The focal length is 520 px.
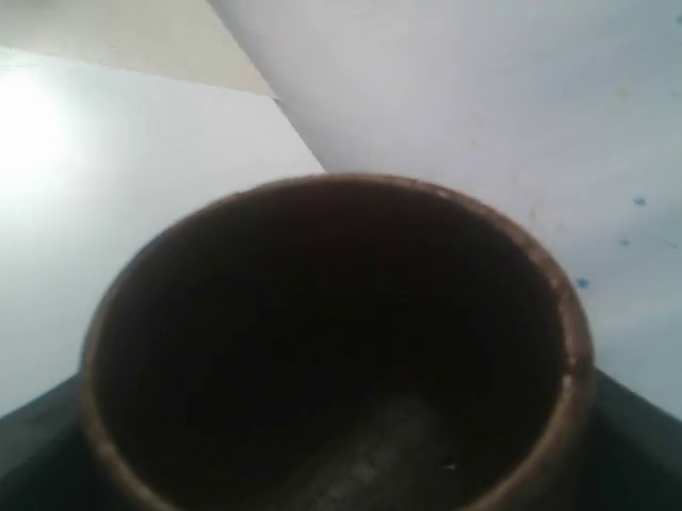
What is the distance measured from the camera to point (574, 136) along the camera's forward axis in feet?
1.862

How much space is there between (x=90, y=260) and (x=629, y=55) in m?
0.576

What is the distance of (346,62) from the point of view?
891mm

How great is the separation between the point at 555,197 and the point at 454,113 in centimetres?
18.8

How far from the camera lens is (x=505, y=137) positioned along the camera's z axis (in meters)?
0.637

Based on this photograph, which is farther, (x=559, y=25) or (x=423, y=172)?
(x=423, y=172)

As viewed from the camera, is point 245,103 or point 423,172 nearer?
point 423,172

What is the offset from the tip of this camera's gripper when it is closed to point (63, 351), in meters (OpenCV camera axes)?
(-0.228, 0.065, 0.315)

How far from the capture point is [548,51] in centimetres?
59.9

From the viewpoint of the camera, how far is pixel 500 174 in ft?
2.103

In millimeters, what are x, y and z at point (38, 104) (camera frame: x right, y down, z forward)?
(-416, -175, 734)

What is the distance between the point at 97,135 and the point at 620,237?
0.661m

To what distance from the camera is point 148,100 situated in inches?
34.65

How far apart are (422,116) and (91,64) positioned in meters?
0.557

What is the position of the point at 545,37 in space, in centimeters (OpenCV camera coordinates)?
(23.4, -22.0, 60.3)

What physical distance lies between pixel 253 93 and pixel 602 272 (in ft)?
2.500

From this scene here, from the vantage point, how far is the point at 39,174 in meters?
0.613

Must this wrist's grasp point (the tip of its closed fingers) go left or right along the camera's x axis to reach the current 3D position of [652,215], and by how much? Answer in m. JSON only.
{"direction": "right", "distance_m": 0.297}

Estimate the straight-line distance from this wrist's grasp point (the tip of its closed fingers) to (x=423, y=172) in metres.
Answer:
0.644

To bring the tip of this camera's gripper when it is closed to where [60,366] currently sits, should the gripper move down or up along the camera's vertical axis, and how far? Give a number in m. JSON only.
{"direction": "down", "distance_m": 0.075}

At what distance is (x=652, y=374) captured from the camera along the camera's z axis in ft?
1.646

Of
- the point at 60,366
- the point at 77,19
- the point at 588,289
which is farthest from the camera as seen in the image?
the point at 77,19

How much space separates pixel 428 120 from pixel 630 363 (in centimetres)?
39.2

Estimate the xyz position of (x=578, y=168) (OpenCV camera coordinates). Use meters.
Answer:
(0.255, -0.067, 0.565)

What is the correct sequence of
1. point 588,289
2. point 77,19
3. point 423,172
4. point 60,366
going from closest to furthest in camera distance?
point 60,366 → point 588,289 → point 423,172 → point 77,19

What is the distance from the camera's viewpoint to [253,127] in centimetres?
94.8
